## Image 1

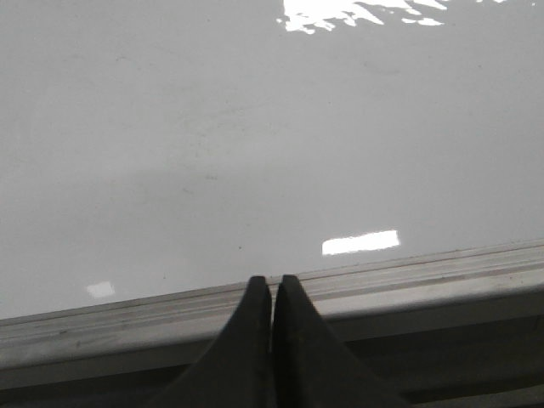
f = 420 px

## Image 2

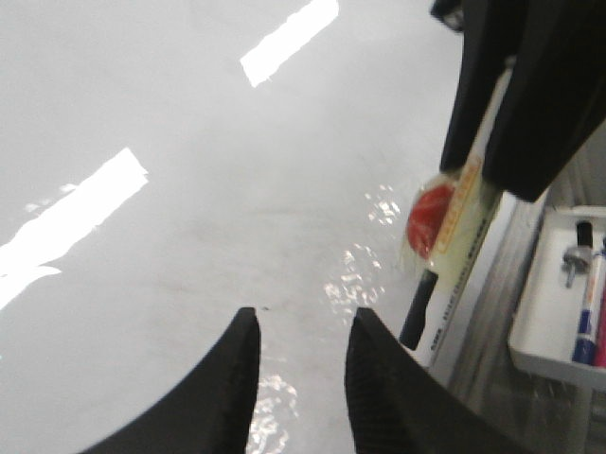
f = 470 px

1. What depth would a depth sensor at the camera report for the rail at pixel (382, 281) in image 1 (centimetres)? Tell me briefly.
Roughly 17.5 cm from the viewpoint.
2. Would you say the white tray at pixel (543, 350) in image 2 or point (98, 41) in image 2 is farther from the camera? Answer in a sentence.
The white tray at pixel (543, 350) in image 2 is further away.
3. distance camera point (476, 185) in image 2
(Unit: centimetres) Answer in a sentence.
Its depth is about 15.9 cm.
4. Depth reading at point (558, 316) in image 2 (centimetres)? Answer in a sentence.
Its depth is about 44.9 cm.
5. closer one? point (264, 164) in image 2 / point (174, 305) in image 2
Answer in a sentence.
Pretty sure it's point (174, 305) in image 2.
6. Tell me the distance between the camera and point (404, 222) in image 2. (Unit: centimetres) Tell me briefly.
Somewhere near 30.3 cm.
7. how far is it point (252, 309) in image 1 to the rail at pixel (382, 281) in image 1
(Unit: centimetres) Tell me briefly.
About 9.8 cm.
